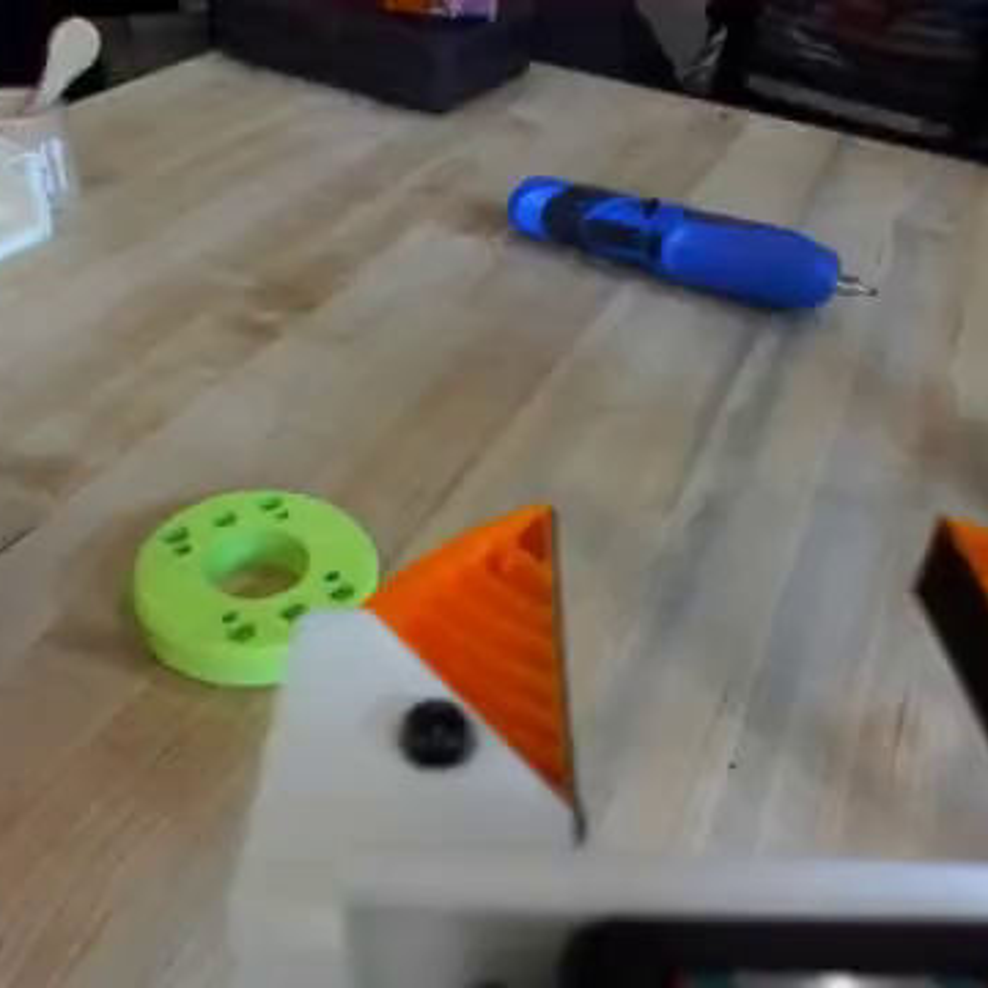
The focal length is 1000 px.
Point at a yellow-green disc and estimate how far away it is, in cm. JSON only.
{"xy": [262, 558], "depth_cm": 38.3}
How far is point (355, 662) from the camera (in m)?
0.12
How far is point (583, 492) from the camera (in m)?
0.45
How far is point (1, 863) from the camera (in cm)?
29.0
